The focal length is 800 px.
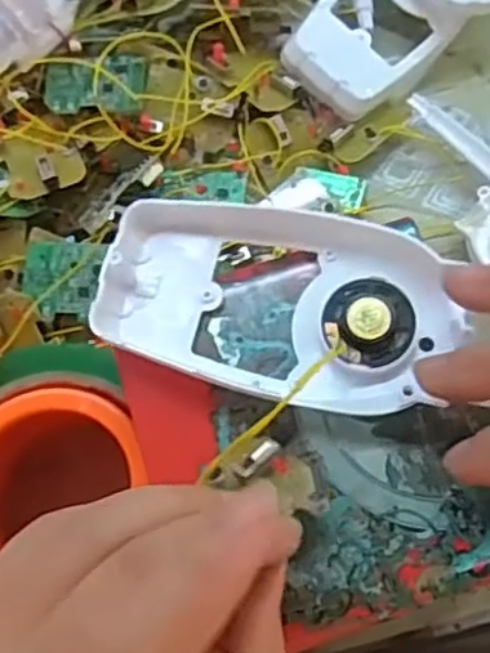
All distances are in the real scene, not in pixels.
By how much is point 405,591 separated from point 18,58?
0.896 feet

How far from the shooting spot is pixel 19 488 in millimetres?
337

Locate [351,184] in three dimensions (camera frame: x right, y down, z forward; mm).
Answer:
(49, -64, 356)

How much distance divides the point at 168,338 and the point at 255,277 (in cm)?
3.5

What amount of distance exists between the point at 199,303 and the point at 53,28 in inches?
6.75

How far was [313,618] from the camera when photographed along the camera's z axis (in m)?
0.226

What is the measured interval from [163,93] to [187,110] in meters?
0.017

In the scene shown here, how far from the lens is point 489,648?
401 mm

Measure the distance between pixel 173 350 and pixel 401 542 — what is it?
91mm

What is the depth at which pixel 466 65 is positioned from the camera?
389mm

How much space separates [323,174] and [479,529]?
186 millimetres

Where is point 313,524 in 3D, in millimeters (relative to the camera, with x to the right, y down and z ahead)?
(21, 58, 233)

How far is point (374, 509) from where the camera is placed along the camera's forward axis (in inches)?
9.20

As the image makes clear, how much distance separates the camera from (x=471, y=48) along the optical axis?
39.2 centimetres

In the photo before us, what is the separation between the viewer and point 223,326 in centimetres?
25.7

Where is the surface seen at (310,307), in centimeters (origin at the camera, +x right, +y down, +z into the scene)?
(2.1, -0.6, 25.0)

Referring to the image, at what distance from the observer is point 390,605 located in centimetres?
22.7

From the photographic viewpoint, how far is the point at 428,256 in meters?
0.239
